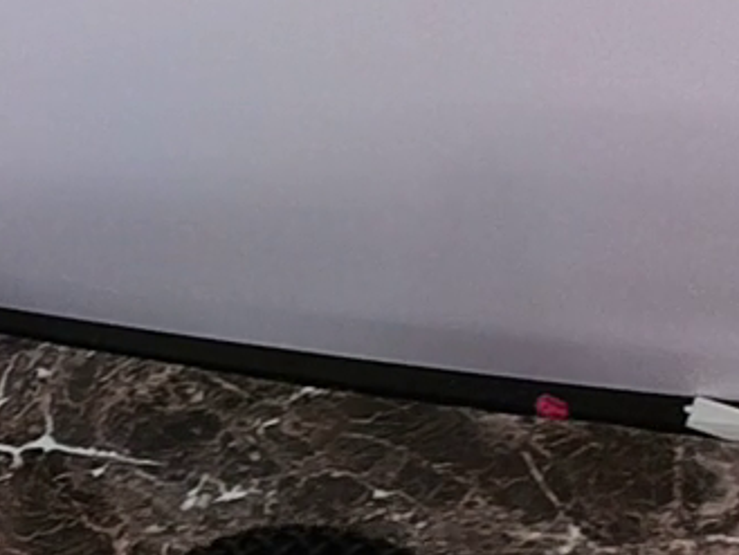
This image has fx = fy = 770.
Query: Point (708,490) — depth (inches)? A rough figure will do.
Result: 16 inches
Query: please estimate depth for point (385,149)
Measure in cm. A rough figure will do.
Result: 38 centimetres
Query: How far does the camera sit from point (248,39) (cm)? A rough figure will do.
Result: 34 centimetres
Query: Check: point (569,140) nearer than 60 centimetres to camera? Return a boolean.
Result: true
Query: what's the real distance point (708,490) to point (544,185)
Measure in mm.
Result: 208 millimetres
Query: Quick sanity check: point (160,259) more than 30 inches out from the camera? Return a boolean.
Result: false
